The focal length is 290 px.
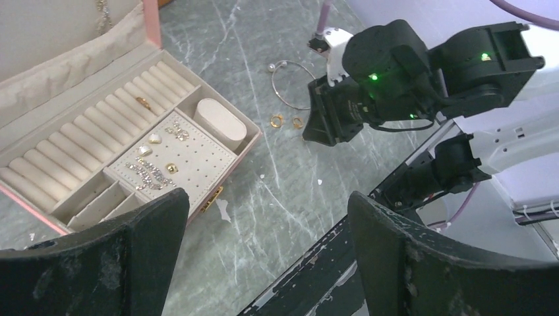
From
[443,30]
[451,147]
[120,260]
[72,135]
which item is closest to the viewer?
[120,260]

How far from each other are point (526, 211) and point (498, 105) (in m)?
0.58

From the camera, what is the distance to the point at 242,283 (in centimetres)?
37.6

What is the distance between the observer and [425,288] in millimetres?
70

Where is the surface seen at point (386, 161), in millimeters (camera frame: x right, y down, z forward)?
(222, 4, 585)

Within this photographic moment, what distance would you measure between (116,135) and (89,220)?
9.4 cm

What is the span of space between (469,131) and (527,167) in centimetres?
15.0

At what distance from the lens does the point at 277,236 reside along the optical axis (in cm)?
42.2

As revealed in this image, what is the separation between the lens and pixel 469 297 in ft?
0.18

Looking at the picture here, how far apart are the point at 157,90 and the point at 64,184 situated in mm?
149

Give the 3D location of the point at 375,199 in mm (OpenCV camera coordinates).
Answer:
(181, 75, 531)

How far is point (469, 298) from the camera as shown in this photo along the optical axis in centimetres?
5.6

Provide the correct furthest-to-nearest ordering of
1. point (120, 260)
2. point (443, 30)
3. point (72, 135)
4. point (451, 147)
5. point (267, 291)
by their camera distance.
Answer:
1. point (443, 30)
2. point (451, 147)
3. point (267, 291)
4. point (72, 135)
5. point (120, 260)

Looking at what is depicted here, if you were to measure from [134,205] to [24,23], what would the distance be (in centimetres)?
18.1

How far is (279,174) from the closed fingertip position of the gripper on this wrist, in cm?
31.6

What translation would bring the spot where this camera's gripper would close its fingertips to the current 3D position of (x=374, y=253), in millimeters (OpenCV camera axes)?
(42, 18, -43)

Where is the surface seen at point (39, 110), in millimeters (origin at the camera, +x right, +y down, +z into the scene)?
(-234, -48, 275)

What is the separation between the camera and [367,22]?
0.80 metres

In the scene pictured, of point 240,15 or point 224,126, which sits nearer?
point 224,126

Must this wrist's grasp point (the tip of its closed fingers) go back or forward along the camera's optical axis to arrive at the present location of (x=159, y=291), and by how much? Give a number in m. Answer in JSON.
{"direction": "back", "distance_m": 0.037}

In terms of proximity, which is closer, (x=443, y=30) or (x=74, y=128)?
(x=74, y=128)

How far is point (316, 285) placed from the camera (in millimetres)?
417

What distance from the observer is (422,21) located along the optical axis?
0.70 meters

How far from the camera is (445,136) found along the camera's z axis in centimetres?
71.1

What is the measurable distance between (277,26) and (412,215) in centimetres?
47.6

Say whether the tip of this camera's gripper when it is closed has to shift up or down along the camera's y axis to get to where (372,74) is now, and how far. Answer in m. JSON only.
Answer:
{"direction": "up", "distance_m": 0.106}

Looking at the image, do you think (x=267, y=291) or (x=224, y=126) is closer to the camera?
(x=224, y=126)
